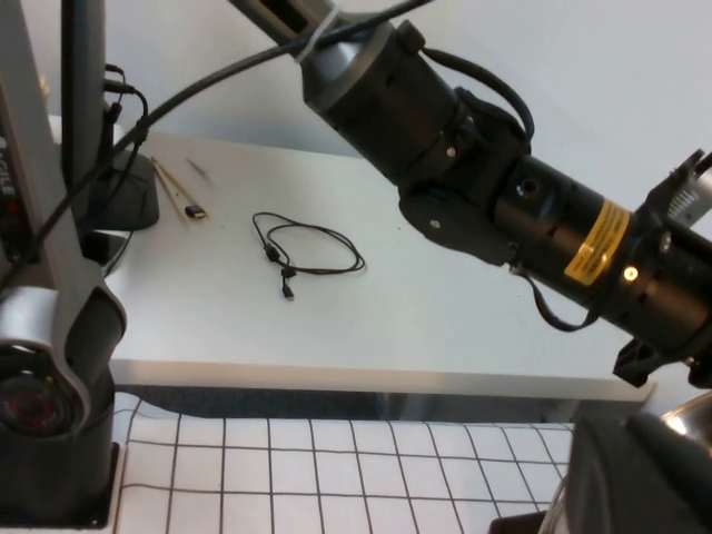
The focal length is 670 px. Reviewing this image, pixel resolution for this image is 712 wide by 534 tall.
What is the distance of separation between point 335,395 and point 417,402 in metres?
0.089

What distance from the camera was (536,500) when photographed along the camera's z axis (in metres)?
0.611

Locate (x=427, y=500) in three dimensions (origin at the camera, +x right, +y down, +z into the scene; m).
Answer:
(0.063, 0.188, 0.584)

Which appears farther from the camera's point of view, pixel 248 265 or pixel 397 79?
pixel 248 265

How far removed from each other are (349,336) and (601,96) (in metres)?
0.479

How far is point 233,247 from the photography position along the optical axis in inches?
33.26

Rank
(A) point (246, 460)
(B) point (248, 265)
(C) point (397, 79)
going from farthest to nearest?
(B) point (248, 265)
(A) point (246, 460)
(C) point (397, 79)

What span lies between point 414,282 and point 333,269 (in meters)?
0.104

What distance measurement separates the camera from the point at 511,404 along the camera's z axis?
0.736 meters

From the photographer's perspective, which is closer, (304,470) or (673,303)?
(673,303)

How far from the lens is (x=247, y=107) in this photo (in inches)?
45.15

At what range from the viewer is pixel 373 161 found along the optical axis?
1.160 ft

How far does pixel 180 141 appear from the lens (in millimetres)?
1088

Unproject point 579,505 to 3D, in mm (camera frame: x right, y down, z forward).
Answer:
(37, 37, 112)

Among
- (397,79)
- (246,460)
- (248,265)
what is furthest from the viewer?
(248,265)

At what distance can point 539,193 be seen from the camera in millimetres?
337

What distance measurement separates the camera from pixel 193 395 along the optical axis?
0.656 m

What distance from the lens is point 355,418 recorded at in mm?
676

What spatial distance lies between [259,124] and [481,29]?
0.398 meters

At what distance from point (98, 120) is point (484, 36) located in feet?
2.087

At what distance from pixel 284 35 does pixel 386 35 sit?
51mm

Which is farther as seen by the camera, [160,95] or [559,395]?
[160,95]

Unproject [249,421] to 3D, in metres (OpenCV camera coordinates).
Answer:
(-0.096, 0.128, 0.620)
